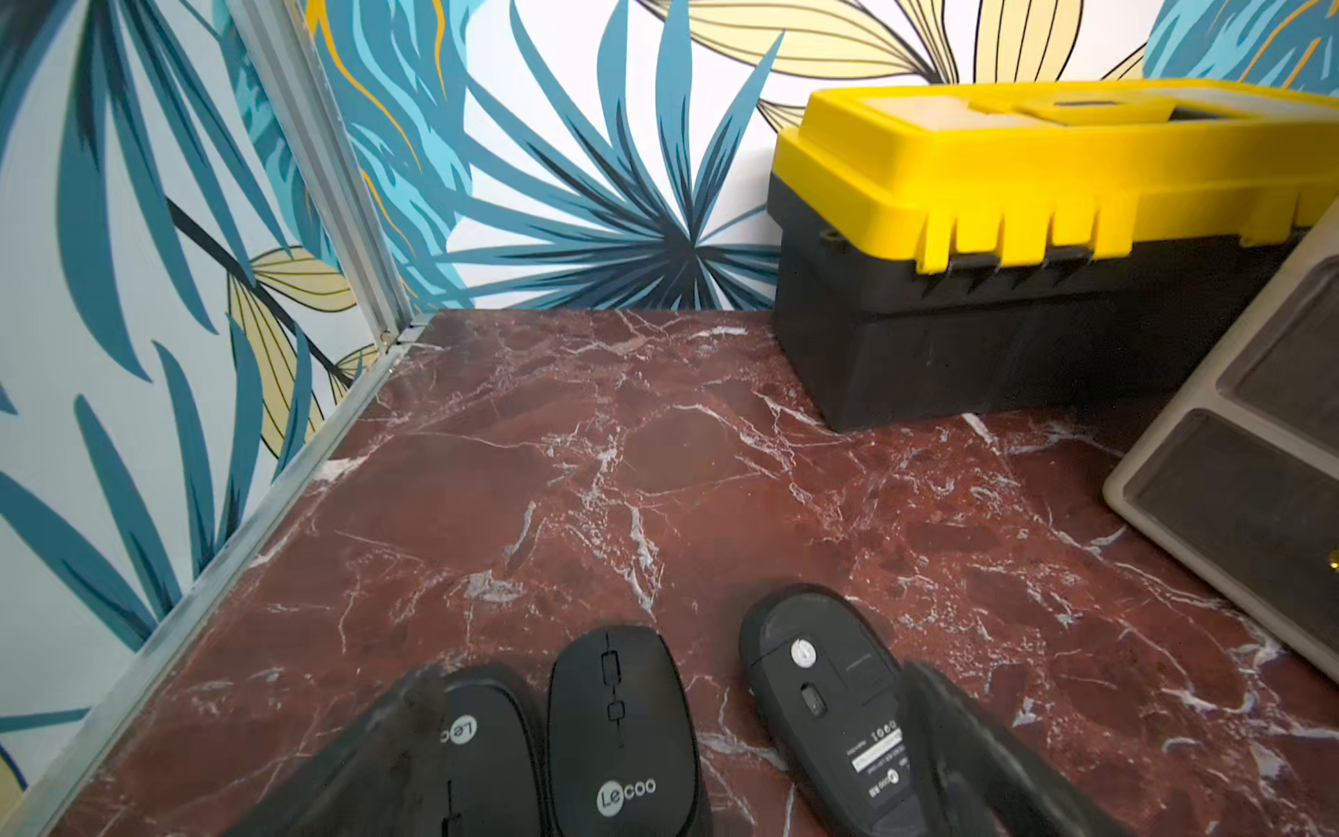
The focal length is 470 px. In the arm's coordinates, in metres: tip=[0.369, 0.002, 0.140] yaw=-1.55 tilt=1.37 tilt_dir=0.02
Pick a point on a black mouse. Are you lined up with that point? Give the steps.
Black mouse: pixel (625, 774)
Where the gripper would land if lowered vertically: (661, 828)
Gap right in the picture ~ -0.014 m
Gap up in the picture ~ 0.014 m
Picture right, in the arm's axes = (cos(yaw), sin(yaw)) = (cos(-1.55), sin(-1.55)) = (0.021, -1.000)
Picture up, in the arm's axes = (-sin(yaw), cos(yaw)) = (1.000, 0.021)
Move = gap right * picture right + gap up * picture up = -0.014 * (0.021, -1.000) + 0.014 * (1.000, 0.021) = (0.014, 0.014) m
Goal = tip + move = (0.369, 0.002) + (0.014, 0.014) = (0.383, 0.016) m
Length of the move = sqrt(0.014**2 + 0.014**2) = 0.01980 m
Lined up (within 0.02 m)? 0.01980 < 0.02, so yes
